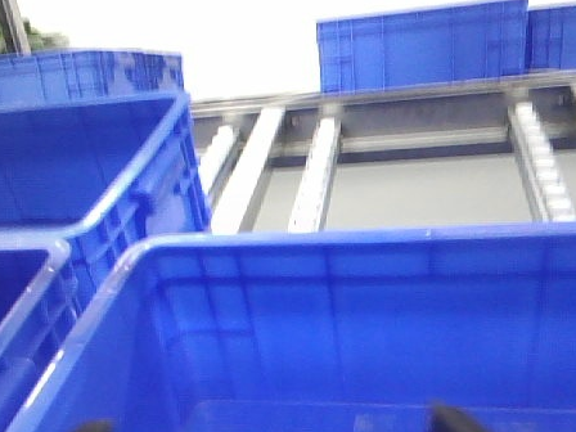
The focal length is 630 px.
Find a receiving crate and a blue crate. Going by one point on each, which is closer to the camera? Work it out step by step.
Receiving crate: pixel (57, 76), depth ≈ 151.3 cm
Blue crate: pixel (450, 44), depth ≈ 132.3 cm
Comparison: 132.3 < 151.3
Answer: blue crate
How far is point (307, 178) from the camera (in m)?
0.910
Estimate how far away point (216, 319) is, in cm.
48.9
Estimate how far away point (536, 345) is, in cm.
44.7
